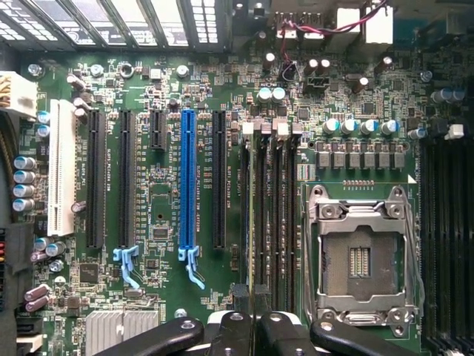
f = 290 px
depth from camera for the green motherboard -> Maybe 20.0 cm.
